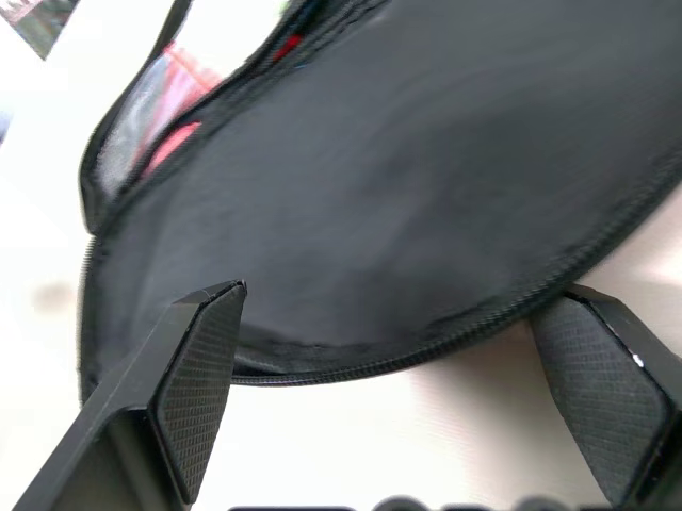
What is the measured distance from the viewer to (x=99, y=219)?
0.737 ft

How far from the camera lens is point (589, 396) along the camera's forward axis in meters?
0.076

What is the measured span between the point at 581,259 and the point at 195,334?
0.077 metres

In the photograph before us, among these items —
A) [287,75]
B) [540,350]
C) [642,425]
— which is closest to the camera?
[642,425]

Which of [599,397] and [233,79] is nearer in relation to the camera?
[599,397]

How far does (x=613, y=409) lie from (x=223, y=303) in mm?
76

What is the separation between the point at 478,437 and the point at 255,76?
0.194 metres

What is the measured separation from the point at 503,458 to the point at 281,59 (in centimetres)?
18.7

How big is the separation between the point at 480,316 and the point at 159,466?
6.7cm

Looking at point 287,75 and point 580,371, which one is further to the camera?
point 287,75

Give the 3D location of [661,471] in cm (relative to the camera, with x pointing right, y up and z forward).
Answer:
(4.8, -3.2, 6.2)

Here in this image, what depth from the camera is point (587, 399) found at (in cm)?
7.7

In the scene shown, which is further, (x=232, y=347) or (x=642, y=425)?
(x=232, y=347)

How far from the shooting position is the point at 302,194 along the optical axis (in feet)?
0.501

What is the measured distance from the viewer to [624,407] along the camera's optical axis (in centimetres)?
6.8

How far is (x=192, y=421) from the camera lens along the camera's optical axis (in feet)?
0.232

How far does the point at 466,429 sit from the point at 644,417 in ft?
0.146

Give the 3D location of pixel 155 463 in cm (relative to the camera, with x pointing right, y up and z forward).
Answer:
(-2.7, -3.1, 6.3)

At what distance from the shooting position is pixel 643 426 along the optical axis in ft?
0.209

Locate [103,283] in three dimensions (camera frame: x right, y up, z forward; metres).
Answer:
(-0.112, -0.014, 0.203)

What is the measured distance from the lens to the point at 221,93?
0.213 meters

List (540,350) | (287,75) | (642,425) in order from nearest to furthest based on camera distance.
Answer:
(642,425), (540,350), (287,75)

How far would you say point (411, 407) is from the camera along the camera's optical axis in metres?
0.110
